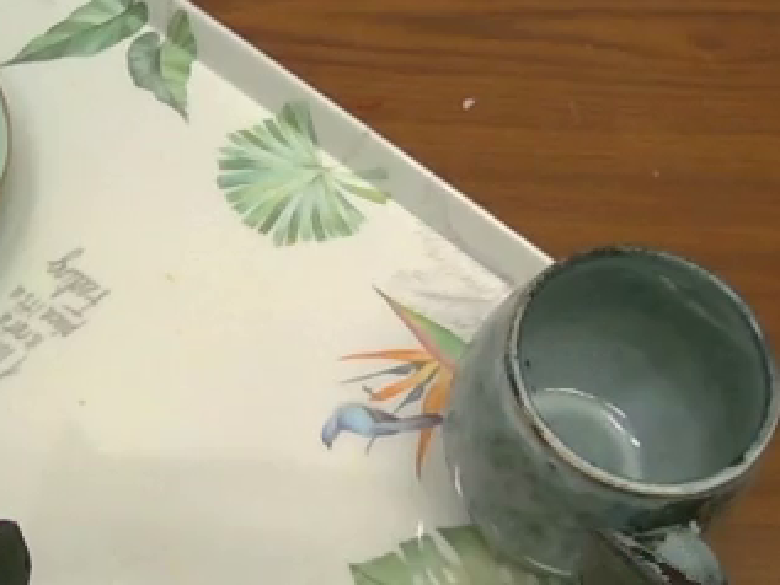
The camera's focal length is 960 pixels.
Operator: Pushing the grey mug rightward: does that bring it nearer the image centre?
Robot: no
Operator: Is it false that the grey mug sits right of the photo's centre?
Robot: no
